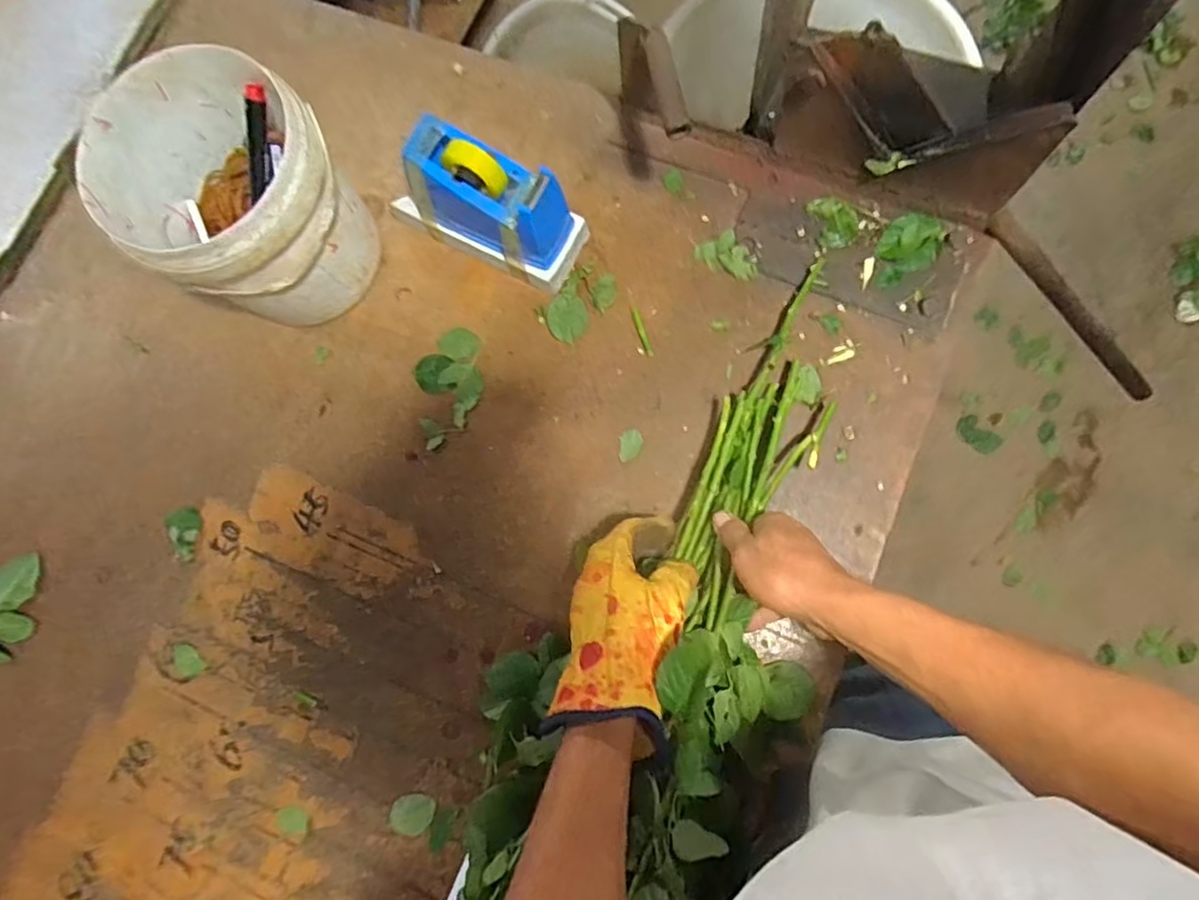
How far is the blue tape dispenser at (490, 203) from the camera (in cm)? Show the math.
Endpoints: (401, 151), (586, 241)
Physical span ≈ 18.6 cm
Apparent span = √((586 - 401)² + (241 - 151)²) = 206 px
Focal length ≈ 630 px
Distance from the camera = focal length · physical span / apparent span = 630 · 18.6 / 206 = 56.9 cm
